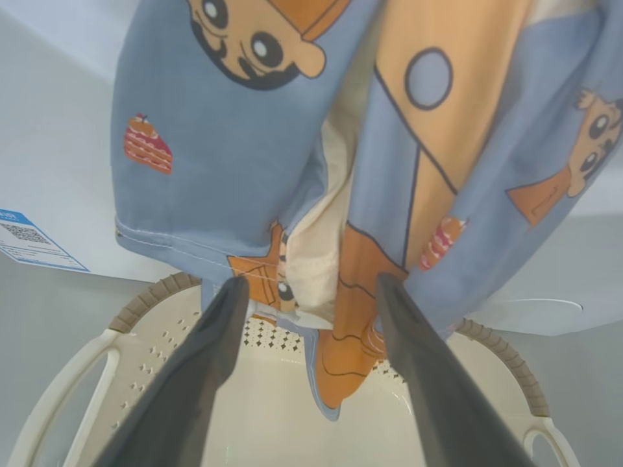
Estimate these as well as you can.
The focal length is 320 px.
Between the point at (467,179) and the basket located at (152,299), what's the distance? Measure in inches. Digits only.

7.6

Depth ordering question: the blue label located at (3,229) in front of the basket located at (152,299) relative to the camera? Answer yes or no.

No.

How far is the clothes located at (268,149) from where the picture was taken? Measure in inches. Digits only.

3.7

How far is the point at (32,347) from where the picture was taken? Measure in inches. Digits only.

11.5

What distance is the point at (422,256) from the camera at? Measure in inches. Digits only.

3.8

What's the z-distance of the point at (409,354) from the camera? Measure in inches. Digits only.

2.7

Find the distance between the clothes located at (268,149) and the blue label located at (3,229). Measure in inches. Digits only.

10.4

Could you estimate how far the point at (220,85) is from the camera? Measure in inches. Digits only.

3.3

